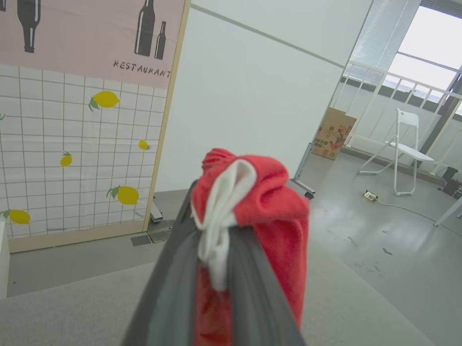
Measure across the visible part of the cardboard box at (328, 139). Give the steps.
Real size ≈ 55.4 cm
Opposite edges: (321, 155), (343, 111)
Apparent size = √((343 - 321)² + (155 - 111)²) = 49 px
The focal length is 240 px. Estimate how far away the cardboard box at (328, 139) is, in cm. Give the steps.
Distance from the camera = focal length · real size / apparent size = 240 · 55.4 / 49 = 271.3 cm
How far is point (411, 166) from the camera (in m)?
3.123
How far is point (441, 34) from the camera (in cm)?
286.3
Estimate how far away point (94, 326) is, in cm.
34.2
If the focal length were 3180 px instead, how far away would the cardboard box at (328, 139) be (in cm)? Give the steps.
Distance from the camera = focal length · real size / apparent size = 3180 · 55.4 / 49 = 3595.3 cm
